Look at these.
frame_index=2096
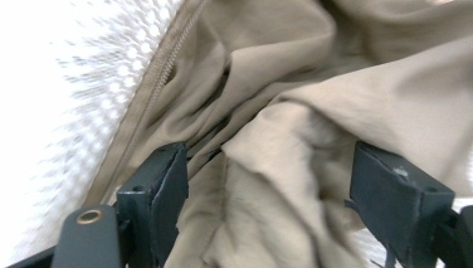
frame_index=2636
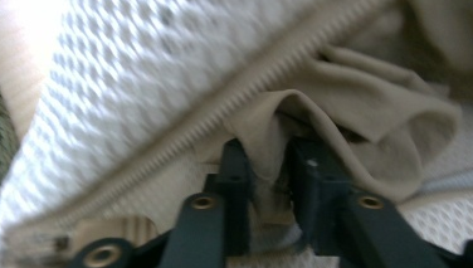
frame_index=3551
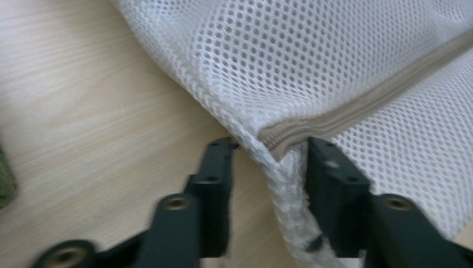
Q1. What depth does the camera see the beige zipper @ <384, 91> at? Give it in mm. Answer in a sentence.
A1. The depth of the beige zipper @ <384, 91> is 191 mm.

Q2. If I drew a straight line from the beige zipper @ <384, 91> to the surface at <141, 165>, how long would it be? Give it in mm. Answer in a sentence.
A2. The distance separating the beige zipper @ <384, 91> and the surface at <141, 165> is roughly 170 mm.

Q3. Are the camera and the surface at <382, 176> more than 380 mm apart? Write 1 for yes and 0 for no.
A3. 0

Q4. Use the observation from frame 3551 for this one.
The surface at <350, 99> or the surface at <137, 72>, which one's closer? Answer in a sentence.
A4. Between the surface at <137, 72> and the surface at <350, 99>, the one that comes first in depth is the surface at <350, 99>.

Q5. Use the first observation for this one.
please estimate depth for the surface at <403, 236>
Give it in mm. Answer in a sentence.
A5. The picture puts the surface at <403, 236> at a depth of 69 mm.

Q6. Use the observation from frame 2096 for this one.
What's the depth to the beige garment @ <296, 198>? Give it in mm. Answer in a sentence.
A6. The camera is separated from the beige garment @ <296, 198> by 87 mm.

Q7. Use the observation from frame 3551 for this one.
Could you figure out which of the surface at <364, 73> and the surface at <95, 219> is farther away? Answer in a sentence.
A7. Of the surface at <364, 73> and the surface at <95, 219>, the one farther from the camera is the surface at <364, 73>.

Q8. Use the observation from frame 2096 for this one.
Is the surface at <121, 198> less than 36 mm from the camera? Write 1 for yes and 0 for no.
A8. 0

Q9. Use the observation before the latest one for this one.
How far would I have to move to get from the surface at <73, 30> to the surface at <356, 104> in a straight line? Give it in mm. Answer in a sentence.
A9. The surface at <73, 30> and the surface at <356, 104> are 101 mm apart.

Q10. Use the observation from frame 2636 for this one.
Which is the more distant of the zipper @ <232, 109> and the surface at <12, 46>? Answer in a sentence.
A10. Depth comparison of the zipper @ <232, 109> and the surface at <12, 46>: the farther is the surface at <12, 46>.

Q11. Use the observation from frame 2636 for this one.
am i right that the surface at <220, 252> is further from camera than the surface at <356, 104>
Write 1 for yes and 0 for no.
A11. 0

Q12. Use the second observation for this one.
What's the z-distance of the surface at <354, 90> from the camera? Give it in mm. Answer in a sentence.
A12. The camera sees the surface at <354, 90> at a depth of 91 mm.

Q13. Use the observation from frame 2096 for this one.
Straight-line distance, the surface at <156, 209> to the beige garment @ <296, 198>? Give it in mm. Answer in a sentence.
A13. Measured in 3D, the distance from the surface at <156, 209> to the beige garment @ <296, 198> is 43 mm.

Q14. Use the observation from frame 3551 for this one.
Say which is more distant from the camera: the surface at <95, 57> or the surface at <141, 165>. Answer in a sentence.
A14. Between the surface at <141, 165> and the surface at <95, 57>, the one that lies farther from the camera is the surface at <95, 57>.

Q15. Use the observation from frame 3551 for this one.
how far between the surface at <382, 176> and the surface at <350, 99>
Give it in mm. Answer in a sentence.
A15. The surface at <350, 99> lies at a distance from the surface at <382, 176> of about 53 mm.

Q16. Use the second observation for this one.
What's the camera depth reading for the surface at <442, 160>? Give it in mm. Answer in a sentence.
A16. The surface at <442, 160> lies at roughly 93 mm from the camera.

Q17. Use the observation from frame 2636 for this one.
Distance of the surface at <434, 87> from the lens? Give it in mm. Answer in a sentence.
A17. The range from the camera to the surface at <434, 87> is 96 mm.

